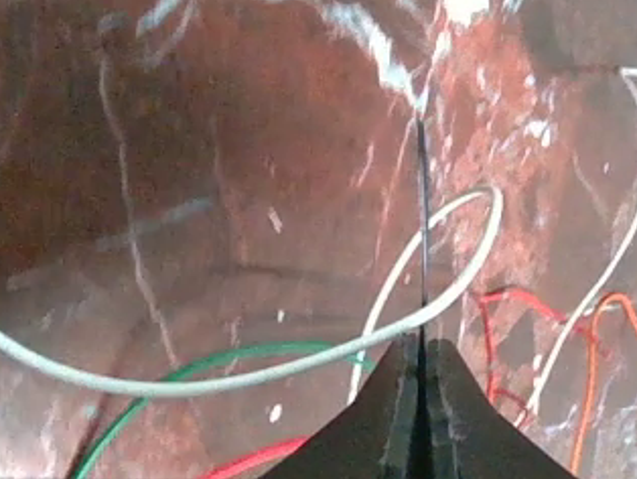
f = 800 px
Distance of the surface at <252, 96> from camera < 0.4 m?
Yes
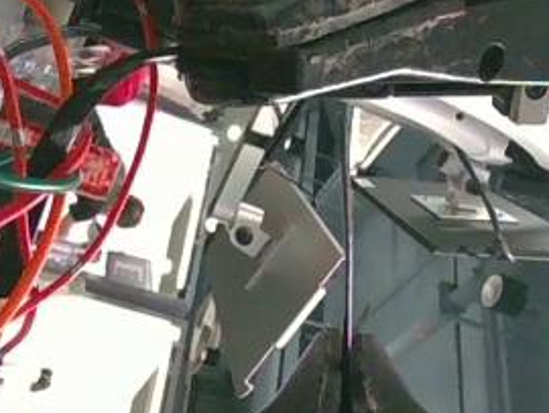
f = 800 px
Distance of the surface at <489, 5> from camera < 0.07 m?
No
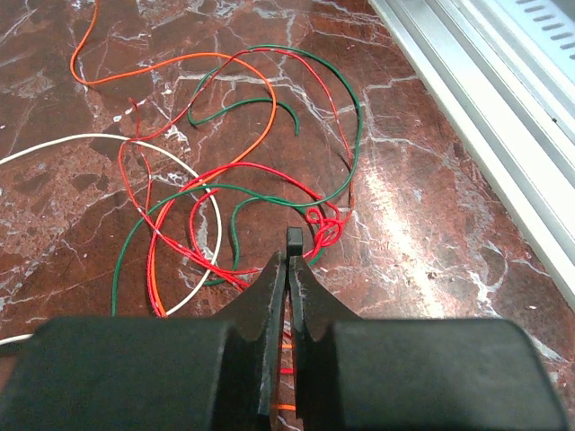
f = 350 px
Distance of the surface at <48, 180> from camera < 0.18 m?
No
